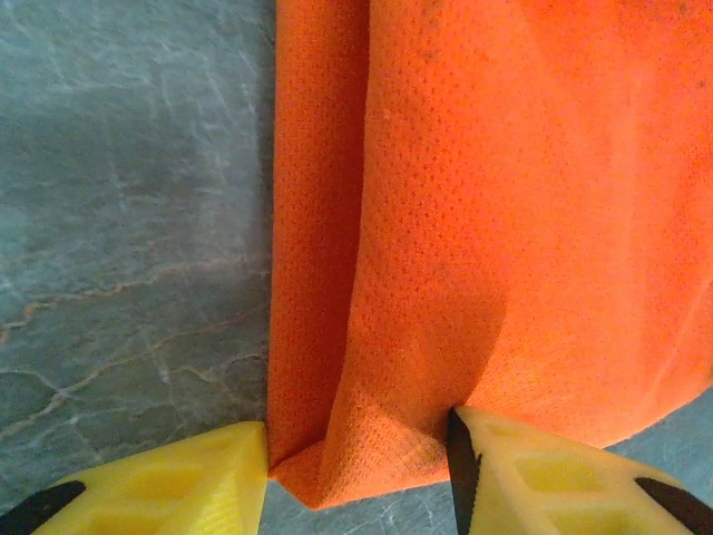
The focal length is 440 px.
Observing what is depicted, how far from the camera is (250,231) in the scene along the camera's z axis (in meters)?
0.086

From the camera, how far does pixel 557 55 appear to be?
9.9cm

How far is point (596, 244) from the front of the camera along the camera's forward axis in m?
0.119

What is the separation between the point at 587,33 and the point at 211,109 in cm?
9.0

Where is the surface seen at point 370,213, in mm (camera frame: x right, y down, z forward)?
(3, -10, 79)

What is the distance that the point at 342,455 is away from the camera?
8.5cm

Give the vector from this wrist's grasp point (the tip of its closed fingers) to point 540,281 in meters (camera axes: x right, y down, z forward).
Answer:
(0.046, -0.032, 0.015)

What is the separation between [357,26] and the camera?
7.8 centimetres

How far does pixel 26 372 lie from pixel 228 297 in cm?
3.6

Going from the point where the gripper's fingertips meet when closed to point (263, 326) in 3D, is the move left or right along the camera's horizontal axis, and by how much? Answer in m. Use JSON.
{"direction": "left", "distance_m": 0.019}

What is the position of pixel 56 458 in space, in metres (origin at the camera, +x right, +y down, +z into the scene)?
(-0.053, 0.034, 0.078)

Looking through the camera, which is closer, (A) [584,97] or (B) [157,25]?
(B) [157,25]

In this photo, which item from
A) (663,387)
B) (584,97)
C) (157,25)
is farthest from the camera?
(663,387)

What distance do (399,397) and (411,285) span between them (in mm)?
22

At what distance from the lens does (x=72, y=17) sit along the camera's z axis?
6.7 centimetres

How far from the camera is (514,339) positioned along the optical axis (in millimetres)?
107

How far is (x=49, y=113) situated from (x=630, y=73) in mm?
134

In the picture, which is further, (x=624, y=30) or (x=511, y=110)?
(x=624, y=30)

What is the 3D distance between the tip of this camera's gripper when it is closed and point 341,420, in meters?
0.012

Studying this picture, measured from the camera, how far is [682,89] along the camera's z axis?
0.130m

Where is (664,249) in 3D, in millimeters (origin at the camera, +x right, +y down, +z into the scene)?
(100, -6, 139)

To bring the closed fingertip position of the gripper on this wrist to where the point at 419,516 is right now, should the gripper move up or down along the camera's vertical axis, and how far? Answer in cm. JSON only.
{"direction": "down", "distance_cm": 3.5}

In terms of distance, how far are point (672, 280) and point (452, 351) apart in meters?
0.099

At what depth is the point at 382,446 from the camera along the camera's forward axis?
8.7 centimetres

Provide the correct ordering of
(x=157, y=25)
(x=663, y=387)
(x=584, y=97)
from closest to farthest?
(x=157, y=25)
(x=584, y=97)
(x=663, y=387)

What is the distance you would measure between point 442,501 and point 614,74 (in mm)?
126
